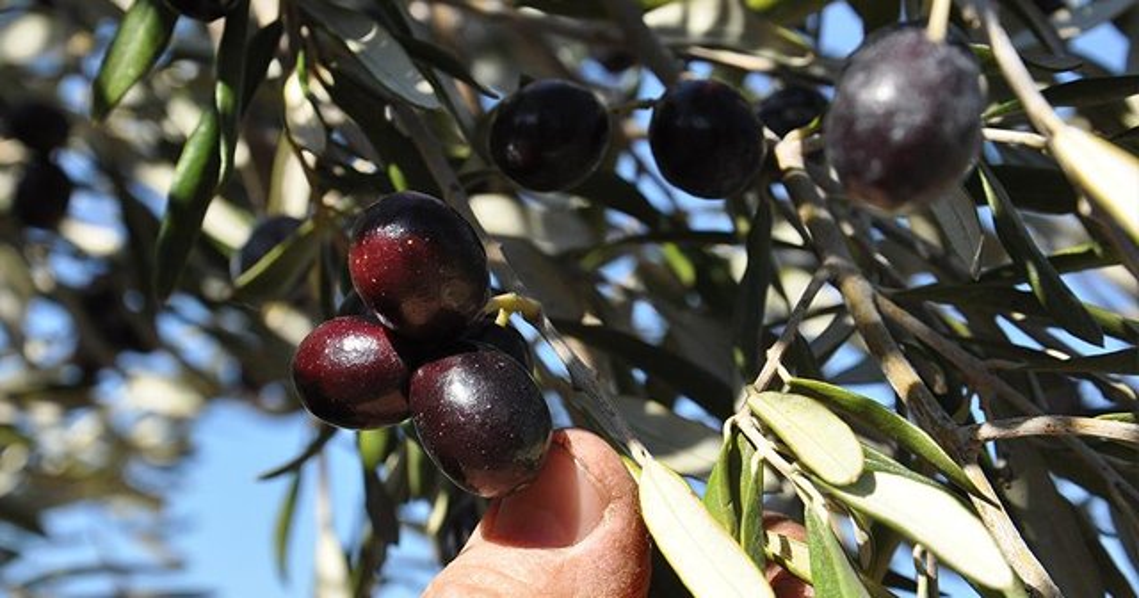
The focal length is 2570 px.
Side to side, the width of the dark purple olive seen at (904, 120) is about 2 cm.
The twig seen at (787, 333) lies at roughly 41 cm from the camera.
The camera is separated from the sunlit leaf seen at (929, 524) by 35 cm.
